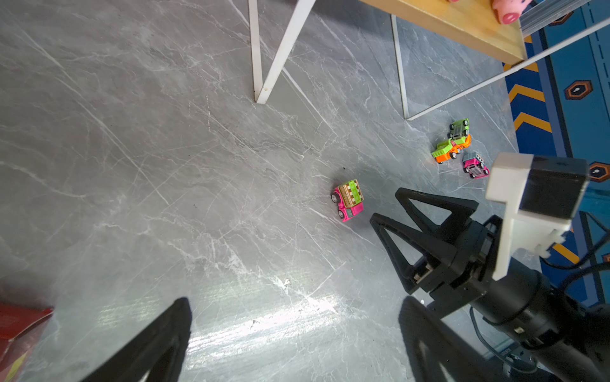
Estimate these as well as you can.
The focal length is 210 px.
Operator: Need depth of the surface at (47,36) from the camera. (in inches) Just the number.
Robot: 7.8
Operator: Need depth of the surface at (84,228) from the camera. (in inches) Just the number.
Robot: 7.5
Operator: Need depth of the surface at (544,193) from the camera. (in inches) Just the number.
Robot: 5.6
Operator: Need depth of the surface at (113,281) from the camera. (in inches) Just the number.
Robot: 7.7
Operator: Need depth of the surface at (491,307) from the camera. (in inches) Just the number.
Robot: 7.4
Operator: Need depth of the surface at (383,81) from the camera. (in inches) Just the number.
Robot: 15.2
